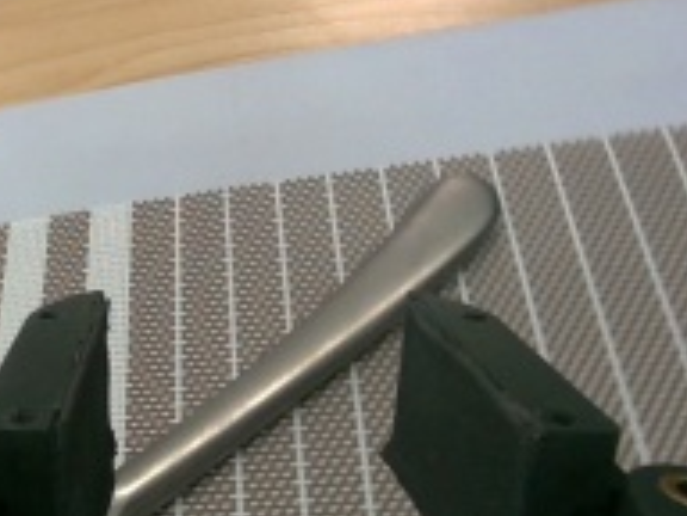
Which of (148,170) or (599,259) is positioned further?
(148,170)

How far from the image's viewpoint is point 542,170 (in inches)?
7.69

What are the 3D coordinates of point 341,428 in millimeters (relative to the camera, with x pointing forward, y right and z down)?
(162, -1, 35)

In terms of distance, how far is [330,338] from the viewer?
0.556ft

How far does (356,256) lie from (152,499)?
7.2 cm

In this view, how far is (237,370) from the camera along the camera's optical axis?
0.17 meters

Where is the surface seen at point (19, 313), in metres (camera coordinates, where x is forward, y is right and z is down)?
(0.181, -0.080, 0.013)

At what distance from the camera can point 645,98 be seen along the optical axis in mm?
205

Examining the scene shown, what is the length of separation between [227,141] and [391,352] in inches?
2.95

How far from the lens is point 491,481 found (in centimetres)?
7.9

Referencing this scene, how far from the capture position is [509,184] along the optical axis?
19.4 centimetres

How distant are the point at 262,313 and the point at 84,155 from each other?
74 millimetres

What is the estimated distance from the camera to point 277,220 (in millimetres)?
192

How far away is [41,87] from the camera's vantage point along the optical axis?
0.834 ft

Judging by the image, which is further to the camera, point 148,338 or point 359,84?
point 359,84

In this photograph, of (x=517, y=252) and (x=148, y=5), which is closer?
(x=517, y=252)
